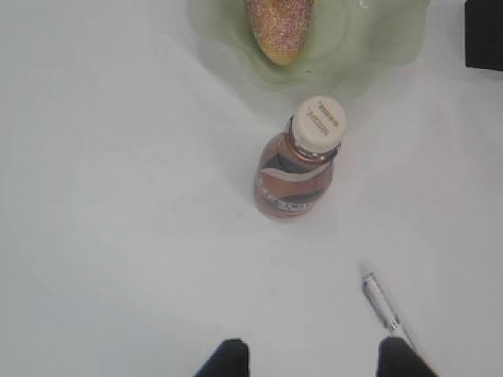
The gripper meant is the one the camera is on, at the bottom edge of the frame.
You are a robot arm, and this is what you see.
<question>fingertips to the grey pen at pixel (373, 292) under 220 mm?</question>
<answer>no</answer>
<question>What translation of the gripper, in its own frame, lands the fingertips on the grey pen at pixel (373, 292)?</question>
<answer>57 mm to the right, then 138 mm down, then 314 mm forward</answer>
